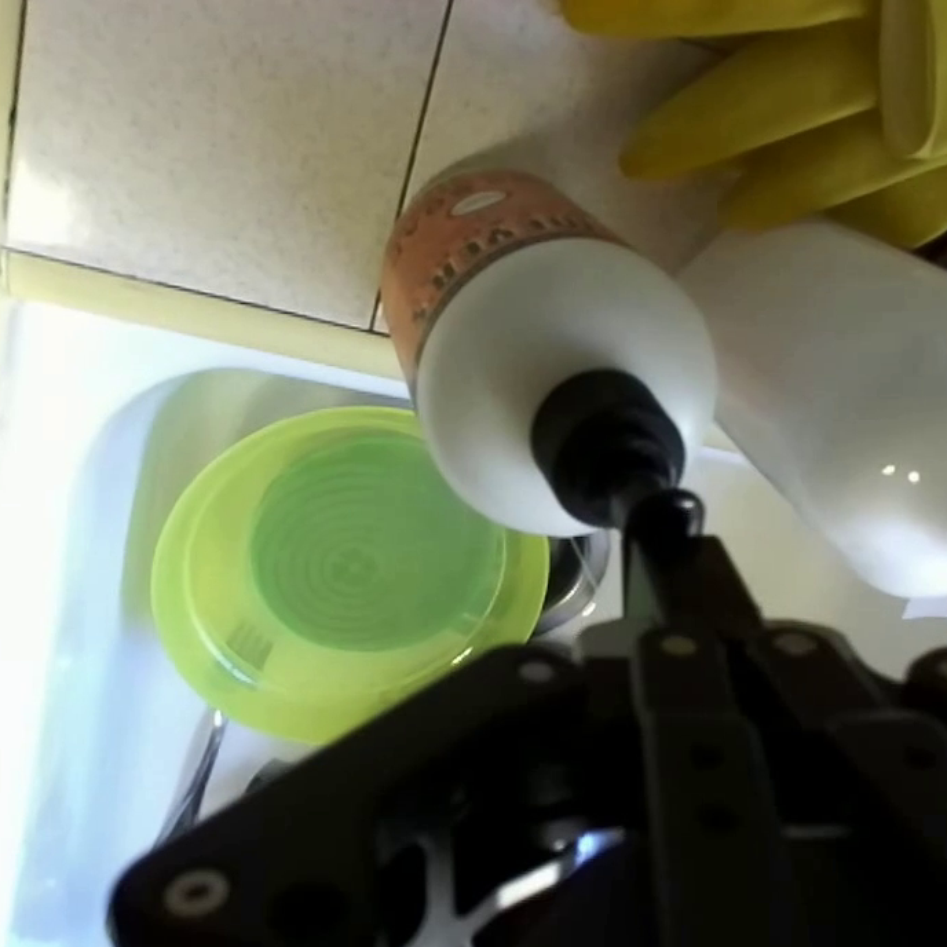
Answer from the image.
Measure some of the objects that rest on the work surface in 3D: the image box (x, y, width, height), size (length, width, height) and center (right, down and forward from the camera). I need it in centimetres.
yellow rubber glove: [619, 21, 259, 158], [6.8, 2.5, 4.3], [7.3, -10.7, 29.0] cm

